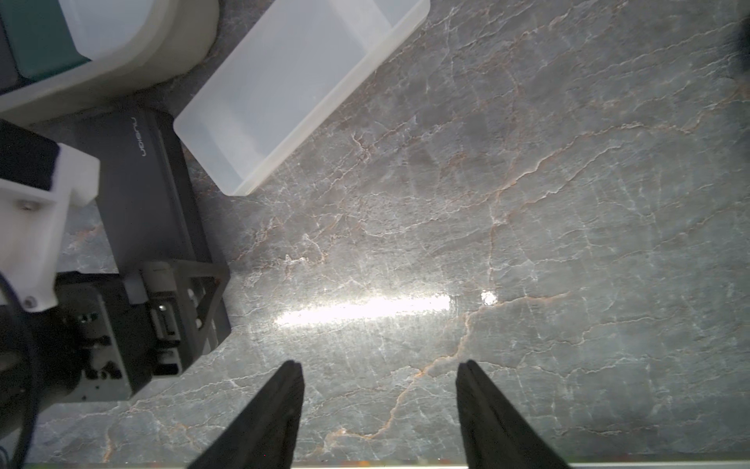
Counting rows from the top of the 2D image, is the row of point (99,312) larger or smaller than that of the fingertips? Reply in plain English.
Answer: The row number is smaller for point (99,312).
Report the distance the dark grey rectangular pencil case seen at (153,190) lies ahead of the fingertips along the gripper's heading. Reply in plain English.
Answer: Ignoring sideways offset, the dark grey rectangular pencil case seen at (153,190) is ahead of the fingertips along the tool axis by 13 cm.
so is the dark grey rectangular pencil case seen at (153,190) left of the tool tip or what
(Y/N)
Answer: Y
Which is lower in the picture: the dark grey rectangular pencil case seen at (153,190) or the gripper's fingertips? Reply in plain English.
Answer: In the picture, the gripper's fingertips appear lower than the dark grey rectangular pencil case seen at (153,190).
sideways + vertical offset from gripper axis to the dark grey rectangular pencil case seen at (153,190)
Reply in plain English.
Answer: The alignment correction needed for the dark grey rectangular pencil case seen at (153,190) in the end effector's frame is 17 cm to the left and 2 cm up.
